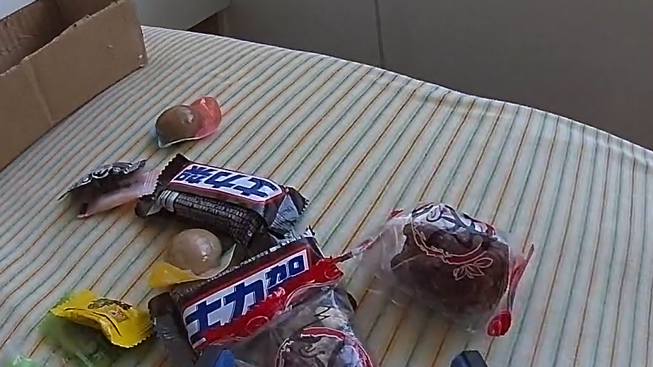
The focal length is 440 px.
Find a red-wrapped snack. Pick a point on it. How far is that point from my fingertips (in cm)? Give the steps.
Where the fingertips would meet: at (340, 366), depth ≈ 12.9 cm
Red-wrapped snack: at (435, 254), depth ≈ 15.5 cm
Forward = object depth - fingertip depth = 15.5 - 12.9 = 2.6 cm
Right of the fingertips ≈ 3.4 cm
Down from the fingertips ≈ -3.4 cm
Distance = √(forward² + right² + down²) = √(2.6² + 3.4² + (-3.4)²) = 5.5 cm
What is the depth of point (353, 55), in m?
0.660
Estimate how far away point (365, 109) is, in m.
0.261
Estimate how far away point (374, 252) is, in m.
0.170
